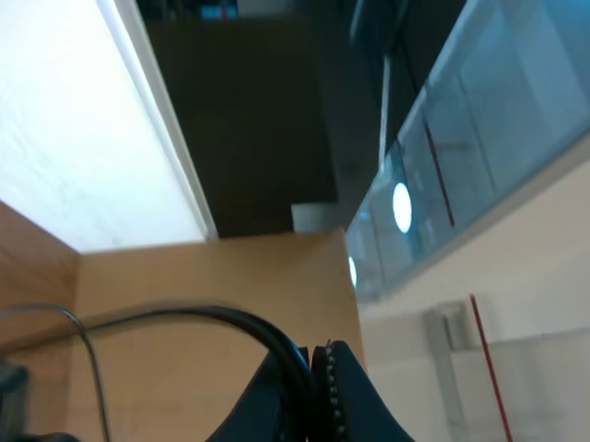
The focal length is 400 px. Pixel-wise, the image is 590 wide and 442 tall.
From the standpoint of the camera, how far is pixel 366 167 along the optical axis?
0.98m

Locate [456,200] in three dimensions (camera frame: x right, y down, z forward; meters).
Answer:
(0.657, -0.082, 1.594)

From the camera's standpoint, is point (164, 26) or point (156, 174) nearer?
point (164, 26)

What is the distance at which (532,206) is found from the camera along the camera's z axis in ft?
3.97

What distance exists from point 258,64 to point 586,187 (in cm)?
102.8

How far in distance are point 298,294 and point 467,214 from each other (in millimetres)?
762

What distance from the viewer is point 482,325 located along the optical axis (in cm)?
302.6

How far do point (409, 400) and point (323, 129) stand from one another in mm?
3150

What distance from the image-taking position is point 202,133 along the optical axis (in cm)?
76.7

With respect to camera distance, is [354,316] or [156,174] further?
[354,316]

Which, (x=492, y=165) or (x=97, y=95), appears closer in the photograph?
(x=97, y=95)

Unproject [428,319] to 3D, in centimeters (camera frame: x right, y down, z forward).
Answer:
(120.4, 89.2, 354.6)

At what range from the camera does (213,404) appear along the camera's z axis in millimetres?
1029

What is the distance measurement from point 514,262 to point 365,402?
6.736 feet

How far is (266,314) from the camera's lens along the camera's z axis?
1.11 meters

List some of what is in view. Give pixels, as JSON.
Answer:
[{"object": "black cable", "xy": [256, 327]}]

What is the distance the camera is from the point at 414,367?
133.96 inches

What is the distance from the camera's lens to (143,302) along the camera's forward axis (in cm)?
112.2
